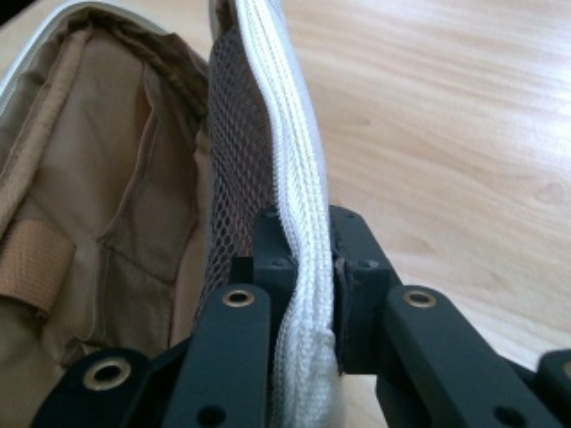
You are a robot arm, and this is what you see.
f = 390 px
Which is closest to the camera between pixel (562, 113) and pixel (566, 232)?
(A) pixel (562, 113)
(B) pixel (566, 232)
B
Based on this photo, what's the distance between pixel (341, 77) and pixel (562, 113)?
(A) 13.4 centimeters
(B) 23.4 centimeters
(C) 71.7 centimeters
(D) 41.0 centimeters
A
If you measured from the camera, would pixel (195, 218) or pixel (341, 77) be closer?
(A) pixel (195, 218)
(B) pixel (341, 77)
A
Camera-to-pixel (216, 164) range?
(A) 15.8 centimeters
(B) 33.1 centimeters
A
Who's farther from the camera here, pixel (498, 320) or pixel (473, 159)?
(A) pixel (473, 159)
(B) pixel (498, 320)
A
